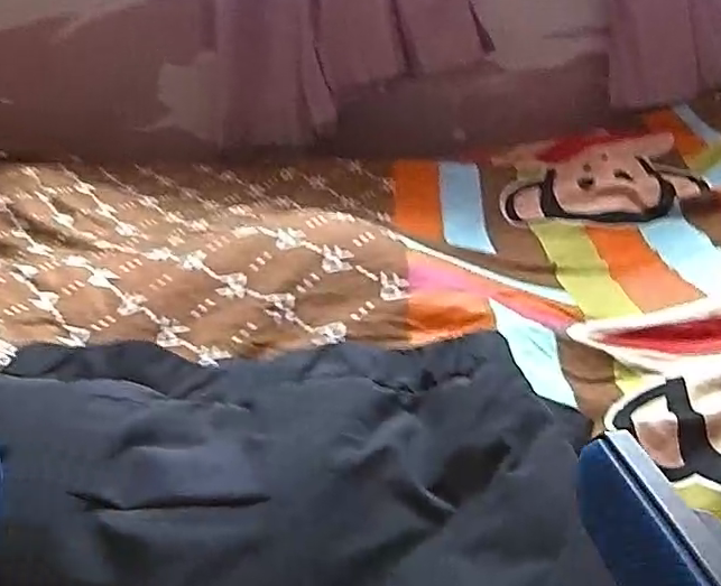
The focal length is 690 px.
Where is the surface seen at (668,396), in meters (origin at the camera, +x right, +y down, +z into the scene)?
(0.264, 0.091, 0.544)

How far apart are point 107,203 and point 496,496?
85.8 centimetres

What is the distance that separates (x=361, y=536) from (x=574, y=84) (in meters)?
1.146

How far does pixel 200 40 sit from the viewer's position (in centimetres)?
119.5

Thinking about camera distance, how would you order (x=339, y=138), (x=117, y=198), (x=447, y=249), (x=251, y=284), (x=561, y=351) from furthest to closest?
(x=339, y=138)
(x=117, y=198)
(x=447, y=249)
(x=251, y=284)
(x=561, y=351)

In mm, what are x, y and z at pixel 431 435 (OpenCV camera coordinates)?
(36, 72, 343)

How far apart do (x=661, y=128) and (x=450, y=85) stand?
0.399 metres

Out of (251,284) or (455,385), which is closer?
(455,385)

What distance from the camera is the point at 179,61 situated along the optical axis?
3.968ft

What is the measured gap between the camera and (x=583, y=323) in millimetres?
663

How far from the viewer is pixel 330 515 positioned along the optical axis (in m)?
0.280

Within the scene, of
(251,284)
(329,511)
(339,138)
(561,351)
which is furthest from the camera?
(339,138)

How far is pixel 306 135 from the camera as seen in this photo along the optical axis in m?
1.167

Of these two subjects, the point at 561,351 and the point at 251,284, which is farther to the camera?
the point at 251,284

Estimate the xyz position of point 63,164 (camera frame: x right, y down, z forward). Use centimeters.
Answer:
(-52.0, -22.3, 111.7)

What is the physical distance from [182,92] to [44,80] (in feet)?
0.949

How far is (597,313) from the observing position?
711 millimetres

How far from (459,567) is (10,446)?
21.3 centimetres

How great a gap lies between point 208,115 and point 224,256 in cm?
65.7

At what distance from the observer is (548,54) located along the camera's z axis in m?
1.209

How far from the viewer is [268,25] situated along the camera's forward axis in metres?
1.103

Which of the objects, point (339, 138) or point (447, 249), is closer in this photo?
point (447, 249)

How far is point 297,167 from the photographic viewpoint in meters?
1.131
